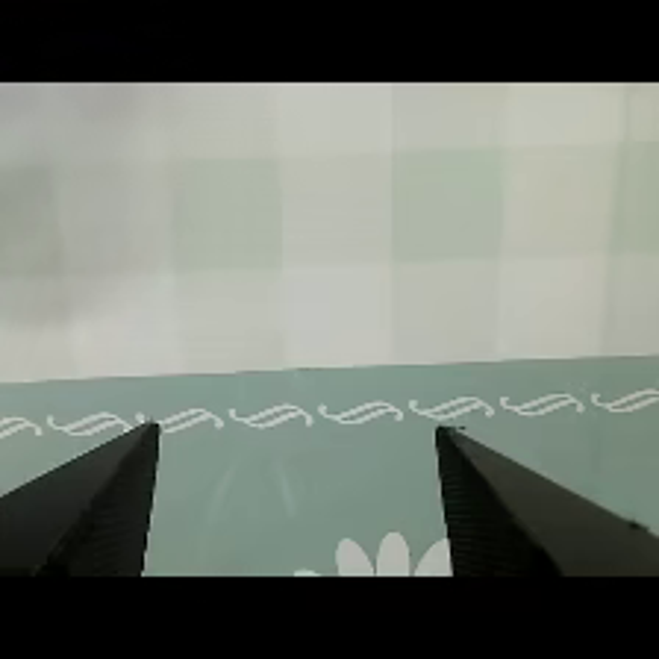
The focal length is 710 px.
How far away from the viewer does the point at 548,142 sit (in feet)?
0.785

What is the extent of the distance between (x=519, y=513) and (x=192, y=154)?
0.187 m

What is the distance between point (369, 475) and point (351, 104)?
13.5 centimetres

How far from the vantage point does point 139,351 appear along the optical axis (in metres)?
0.258

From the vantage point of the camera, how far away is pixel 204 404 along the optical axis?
0.263m

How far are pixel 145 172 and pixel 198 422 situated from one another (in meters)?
0.092

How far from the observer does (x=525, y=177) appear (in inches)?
9.54

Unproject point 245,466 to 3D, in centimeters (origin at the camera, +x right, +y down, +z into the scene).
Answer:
(-2.3, 4.8, 26.9)

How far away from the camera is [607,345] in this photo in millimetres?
258

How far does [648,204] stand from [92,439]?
0.217 metres

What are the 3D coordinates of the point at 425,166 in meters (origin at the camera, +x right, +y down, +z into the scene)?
(0.040, -0.060, 0.241)

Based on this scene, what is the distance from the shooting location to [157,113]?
23.6 cm

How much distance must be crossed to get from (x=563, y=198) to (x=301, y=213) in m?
0.091

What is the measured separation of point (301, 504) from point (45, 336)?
11.4 centimetres

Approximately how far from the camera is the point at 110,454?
0.103 metres

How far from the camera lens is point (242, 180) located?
24.2 centimetres

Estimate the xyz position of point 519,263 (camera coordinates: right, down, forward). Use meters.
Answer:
(0.075, -0.028, 0.250)

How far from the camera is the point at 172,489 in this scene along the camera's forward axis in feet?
0.891
